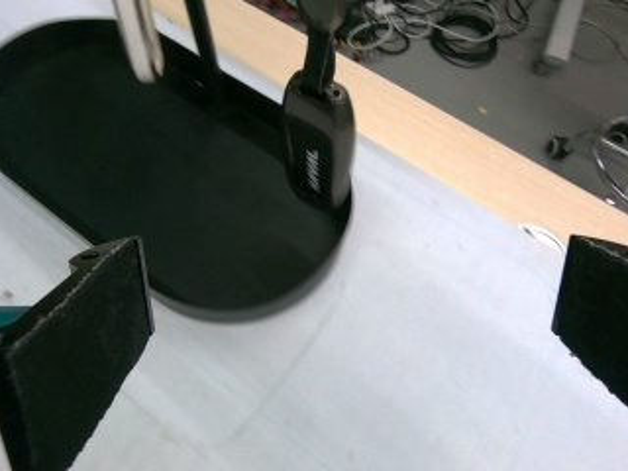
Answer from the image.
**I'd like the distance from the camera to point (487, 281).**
Roughly 0.283 m.

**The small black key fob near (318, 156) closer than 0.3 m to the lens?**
yes

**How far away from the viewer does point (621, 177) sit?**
The camera is 1.075 m from point (621, 177).

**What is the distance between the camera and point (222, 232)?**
0.283 m or so.

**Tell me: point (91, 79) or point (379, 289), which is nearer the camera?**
Point (379, 289), by the look of it.

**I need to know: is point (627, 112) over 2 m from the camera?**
no

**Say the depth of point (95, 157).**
It's 0.304 m away.

